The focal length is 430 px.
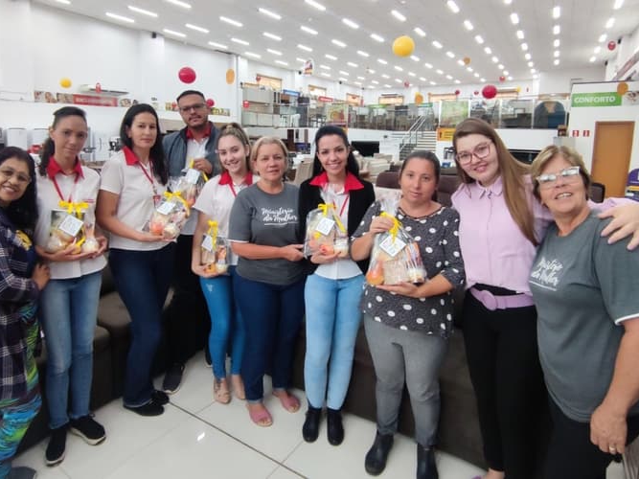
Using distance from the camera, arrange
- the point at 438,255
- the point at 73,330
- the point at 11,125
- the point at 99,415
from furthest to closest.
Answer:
1. the point at 11,125
2. the point at 99,415
3. the point at 73,330
4. the point at 438,255

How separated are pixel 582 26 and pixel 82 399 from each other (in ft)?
51.4

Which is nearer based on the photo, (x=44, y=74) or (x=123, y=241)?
(x=123, y=241)

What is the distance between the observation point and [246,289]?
2.08 meters

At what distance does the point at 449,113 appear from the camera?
12503 mm

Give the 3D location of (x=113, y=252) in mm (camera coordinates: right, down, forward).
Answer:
(-1026, 65, 2111)

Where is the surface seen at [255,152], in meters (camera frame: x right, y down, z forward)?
(-0.30, -0.41, 2.02)

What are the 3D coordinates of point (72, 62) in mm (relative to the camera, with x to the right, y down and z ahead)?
(-6557, -4688, 11206)

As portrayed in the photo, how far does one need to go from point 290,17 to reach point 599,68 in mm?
16596

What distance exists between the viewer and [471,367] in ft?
5.47

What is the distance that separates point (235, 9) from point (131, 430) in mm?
10836

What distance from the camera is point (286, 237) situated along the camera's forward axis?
2031mm

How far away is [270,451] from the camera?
2089 millimetres

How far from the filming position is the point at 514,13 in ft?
37.4

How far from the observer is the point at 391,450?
2.10 m

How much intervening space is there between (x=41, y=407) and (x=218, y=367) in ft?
2.86

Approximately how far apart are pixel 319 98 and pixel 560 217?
19.3 m

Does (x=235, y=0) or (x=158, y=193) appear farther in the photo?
(x=235, y=0)

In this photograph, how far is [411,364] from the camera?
5.72 feet

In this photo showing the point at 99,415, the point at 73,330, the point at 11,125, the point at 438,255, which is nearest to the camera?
the point at 438,255

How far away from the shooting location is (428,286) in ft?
5.27

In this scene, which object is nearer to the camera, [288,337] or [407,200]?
[407,200]

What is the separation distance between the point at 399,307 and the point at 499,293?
14.6 inches
